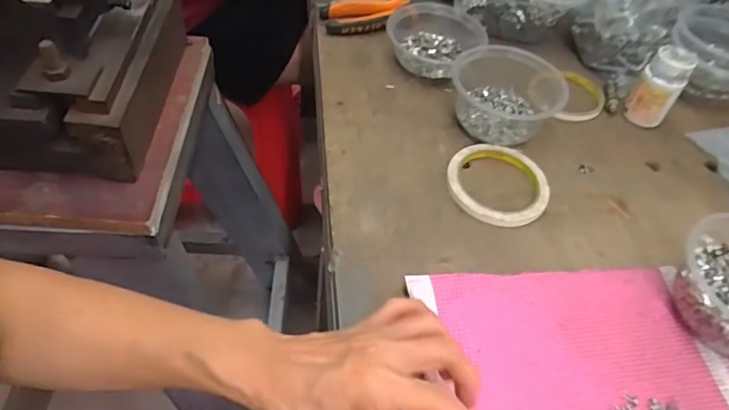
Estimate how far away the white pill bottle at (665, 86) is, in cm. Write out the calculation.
Edges: (684, 48), (633, 124)
Physical size: about 10.1 cm
Size in the image = sqrt((684 - 633)^2 + (124 - 48)^2) = 92 px
Focal length: about 540 px
Distance from the camera = focal length * physical size / size in the image = 540 * 10.1 / 92 = 59.3 cm
